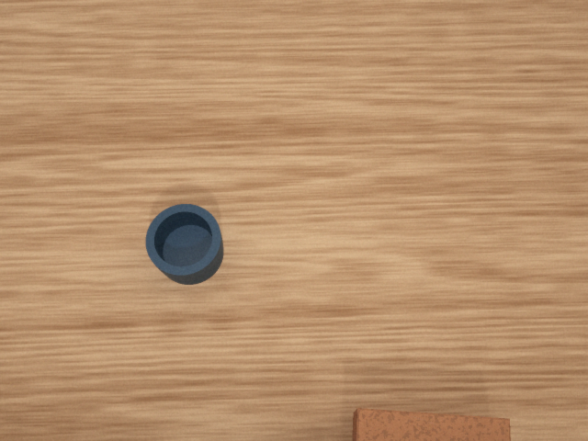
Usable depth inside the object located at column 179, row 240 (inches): 0.6
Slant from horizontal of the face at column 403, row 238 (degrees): 0
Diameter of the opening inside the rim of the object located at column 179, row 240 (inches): 1.0
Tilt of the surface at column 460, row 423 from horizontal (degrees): 0
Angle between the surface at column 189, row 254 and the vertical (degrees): 90
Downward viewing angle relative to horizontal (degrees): 69
